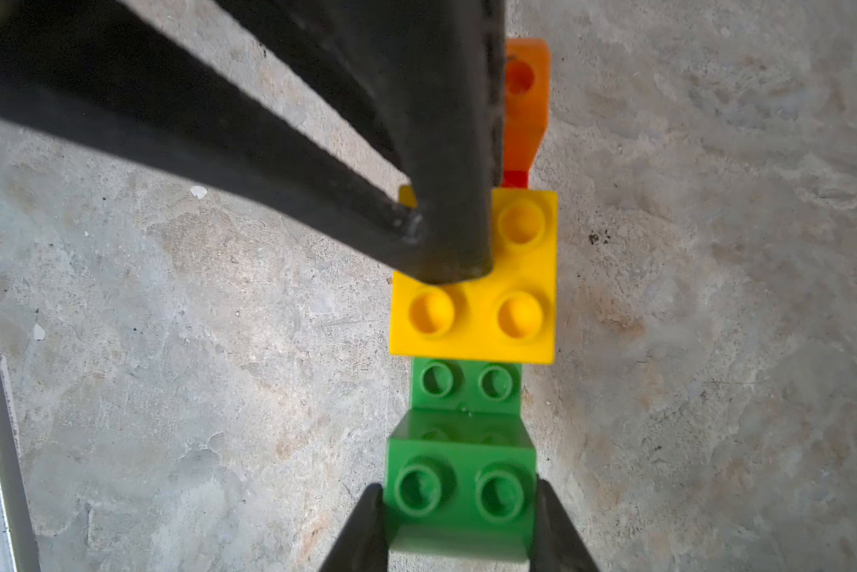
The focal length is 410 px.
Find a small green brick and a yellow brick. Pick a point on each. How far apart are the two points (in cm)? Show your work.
Small green brick: at (461, 462), depth ~ 8.5 cm
Yellow brick: at (489, 318), depth ~ 8.7 cm
Difference in the image plane ~ 2.8 cm
Depth difference = 8.7 - 8.5 = 0.2 cm
Straight-line distance = sqrt(difference in the image plane**2 + depth difference**2) = sqrt(2.8**2 + 0.2**2) = 2.8 cm
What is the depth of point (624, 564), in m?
0.199
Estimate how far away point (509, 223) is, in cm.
8.8
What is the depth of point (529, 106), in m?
0.099
